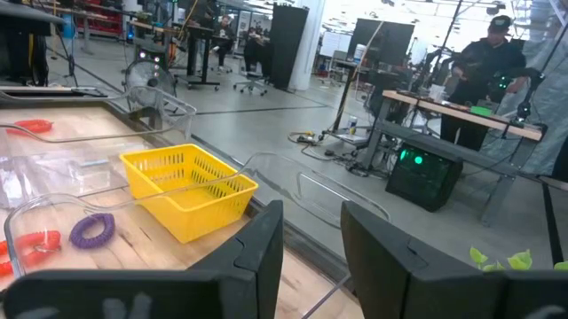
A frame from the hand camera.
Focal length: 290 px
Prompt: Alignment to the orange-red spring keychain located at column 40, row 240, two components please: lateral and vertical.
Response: 10.0 inches to the left and 4.7 inches down.

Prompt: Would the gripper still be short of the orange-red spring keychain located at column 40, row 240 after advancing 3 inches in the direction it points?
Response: Yes

